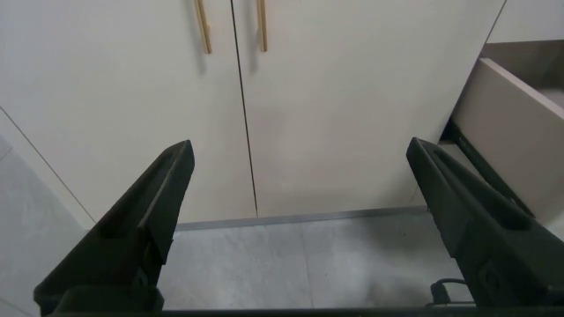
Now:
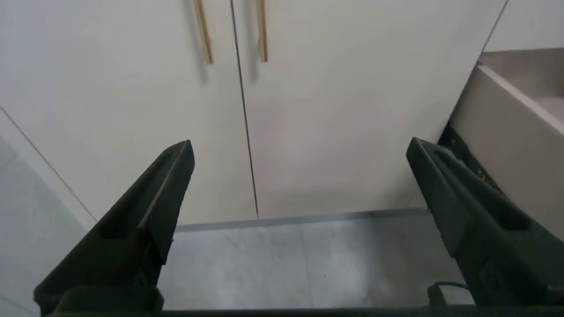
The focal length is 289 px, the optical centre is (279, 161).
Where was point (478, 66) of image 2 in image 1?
[480, 59]
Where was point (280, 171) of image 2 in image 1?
[280, 168]
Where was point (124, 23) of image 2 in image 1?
[121, 17]
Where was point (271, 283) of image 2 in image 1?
[271, 282]
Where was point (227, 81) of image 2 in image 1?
[226, 77]
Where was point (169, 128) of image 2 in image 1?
[168, 124]
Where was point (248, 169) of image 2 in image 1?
[247, 167]
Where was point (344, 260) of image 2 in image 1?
[344, 259]
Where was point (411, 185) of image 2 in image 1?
[411, 184]
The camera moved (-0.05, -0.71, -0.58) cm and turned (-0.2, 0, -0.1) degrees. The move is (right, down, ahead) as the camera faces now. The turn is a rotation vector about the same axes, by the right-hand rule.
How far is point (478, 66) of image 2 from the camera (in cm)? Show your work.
In image 1: (480, 59)
Lens distortion: small
Without the rotation = (480, 59) rotated by (0.2, 0, 0.1) degrees = (480, 58)
Disparity in y = 58 − 66 = -8 px, too small to triangulate
Depth by eye ≈ 51.8 cm
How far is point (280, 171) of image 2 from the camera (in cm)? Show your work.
In image 1: (280, 168)
Lens distortion: small
Without the rotation = (280, 168) rotated by (0.2, 0, 0.1) degrees = (280, 167)
Disparity in y = 167 − 171 = -4 px, too small to triangulate
Depth by eye ≈ 63.1 cm
